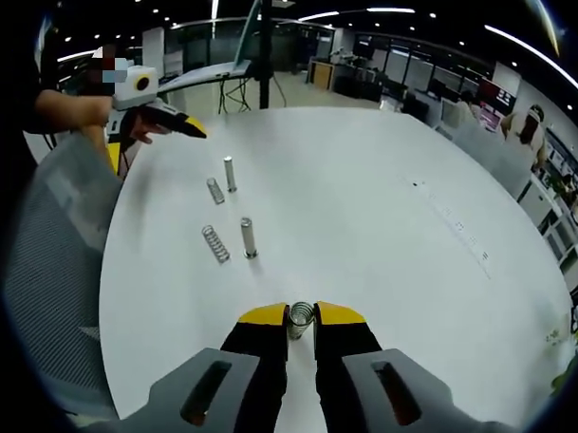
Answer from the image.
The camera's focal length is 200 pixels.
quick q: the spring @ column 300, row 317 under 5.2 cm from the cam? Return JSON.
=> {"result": false}
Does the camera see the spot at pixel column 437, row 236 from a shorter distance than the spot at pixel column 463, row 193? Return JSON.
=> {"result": true}
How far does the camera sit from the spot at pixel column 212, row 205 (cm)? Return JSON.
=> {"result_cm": 28.7}
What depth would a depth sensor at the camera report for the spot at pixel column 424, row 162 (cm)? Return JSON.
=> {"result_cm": 46.0}
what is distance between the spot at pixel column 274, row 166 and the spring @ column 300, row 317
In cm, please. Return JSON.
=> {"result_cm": 30.0}
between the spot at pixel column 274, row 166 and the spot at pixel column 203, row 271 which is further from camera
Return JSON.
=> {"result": "spot at pixel column 274, row 166"}
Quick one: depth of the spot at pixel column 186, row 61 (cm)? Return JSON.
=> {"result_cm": 345.0}
